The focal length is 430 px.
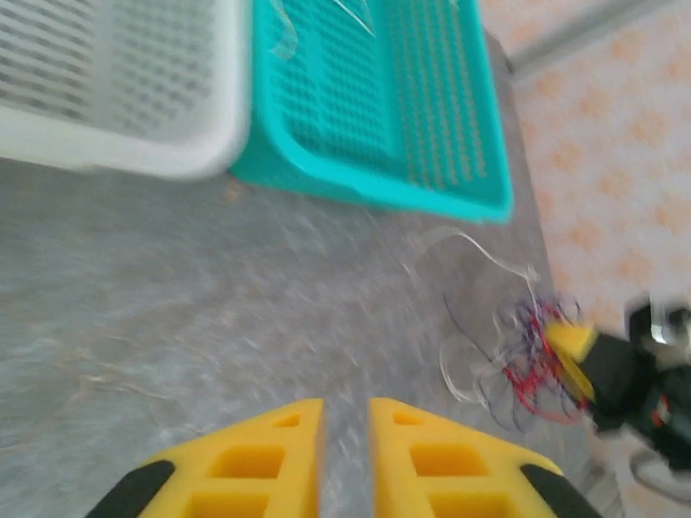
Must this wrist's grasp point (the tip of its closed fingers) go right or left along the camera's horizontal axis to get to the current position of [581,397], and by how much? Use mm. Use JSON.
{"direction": "right", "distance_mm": 209}

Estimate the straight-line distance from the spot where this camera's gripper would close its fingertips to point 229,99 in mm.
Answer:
155

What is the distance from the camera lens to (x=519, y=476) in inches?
2.40

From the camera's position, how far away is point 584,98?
72.5 centimetres

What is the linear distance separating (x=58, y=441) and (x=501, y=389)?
448 mm

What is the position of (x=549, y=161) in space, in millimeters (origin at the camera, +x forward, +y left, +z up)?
(768, -380, 180)

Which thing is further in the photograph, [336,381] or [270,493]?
[336,381]

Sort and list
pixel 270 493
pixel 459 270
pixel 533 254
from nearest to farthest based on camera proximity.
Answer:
pixel 270 493 < pixel 459 270 < pixel 533 254

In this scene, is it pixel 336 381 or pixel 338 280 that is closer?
pixel 336 381

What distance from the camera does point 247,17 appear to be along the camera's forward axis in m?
0.213

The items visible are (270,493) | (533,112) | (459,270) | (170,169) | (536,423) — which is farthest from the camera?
(533,112)

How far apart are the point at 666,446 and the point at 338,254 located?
301mm

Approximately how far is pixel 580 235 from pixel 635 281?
0.362ft

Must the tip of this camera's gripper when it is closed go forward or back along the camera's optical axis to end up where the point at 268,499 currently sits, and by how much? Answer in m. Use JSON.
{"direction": "back", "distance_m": 0.036}

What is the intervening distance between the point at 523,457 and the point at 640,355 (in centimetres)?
36.9

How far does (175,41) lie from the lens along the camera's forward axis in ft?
0.720

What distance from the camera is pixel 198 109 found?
198 mm

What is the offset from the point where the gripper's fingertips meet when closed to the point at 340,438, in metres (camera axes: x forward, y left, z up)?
(0.235, 0.001, -0.104)

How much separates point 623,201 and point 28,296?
78.4cm

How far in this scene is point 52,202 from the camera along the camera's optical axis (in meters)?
0.229

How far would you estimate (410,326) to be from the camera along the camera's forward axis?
41.2 centimetres

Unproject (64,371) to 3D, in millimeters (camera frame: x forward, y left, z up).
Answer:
(217, 143, -58)

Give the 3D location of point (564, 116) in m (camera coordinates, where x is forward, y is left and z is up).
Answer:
(0.750, -0.399, 0.257)

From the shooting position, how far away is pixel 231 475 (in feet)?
0.238

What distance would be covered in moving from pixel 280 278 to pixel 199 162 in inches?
6.07

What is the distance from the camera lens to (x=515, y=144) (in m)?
0.686

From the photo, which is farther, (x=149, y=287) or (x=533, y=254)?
(x=533, y=254)
